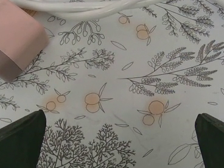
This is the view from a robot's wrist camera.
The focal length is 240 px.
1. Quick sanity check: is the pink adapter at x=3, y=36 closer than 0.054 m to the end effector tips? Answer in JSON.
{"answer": false}
